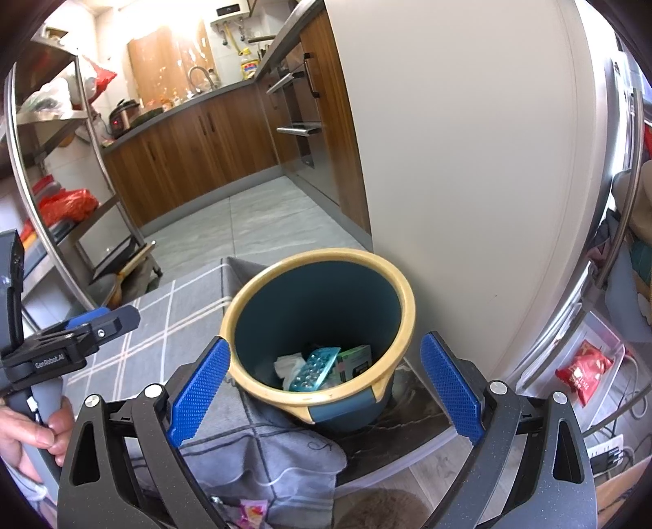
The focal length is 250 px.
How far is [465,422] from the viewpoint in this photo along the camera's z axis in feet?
0.21

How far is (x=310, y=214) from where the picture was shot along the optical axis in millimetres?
1137

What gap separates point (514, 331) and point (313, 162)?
0.94 meters

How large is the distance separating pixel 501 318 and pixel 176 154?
1862 millimetres

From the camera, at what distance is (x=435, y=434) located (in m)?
0.35

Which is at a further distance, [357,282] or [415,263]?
[357,282]

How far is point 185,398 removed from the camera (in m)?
0.07

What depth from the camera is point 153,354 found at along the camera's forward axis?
34.8 centimetres

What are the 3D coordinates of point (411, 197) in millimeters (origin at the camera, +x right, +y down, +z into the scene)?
(97, -82, 268)

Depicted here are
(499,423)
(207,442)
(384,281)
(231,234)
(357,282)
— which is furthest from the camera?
(231,234)

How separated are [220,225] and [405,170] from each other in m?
1.25

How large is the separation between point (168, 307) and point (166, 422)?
472 millimetres

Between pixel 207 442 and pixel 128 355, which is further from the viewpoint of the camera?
pixel 128 355

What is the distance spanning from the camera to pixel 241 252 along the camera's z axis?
1.02 metres

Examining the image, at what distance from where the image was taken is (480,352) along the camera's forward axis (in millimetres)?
239

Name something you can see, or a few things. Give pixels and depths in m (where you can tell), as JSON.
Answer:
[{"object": "grey checked cloth", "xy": [171, 318], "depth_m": 0.414}, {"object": "teal blister pack", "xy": [316, 368], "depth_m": 0.376}, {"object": "red packet", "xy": [585, 372]}, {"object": "white crumpled tissue", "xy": [289, 364], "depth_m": 0.413}, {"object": "metal shelf rack", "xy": [61, 183]}, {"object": "green box", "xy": [355, 360], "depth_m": 0.425}]

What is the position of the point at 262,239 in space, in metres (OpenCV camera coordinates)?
(-0.277, -0.132, 1.058)

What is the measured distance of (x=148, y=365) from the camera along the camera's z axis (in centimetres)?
32.8
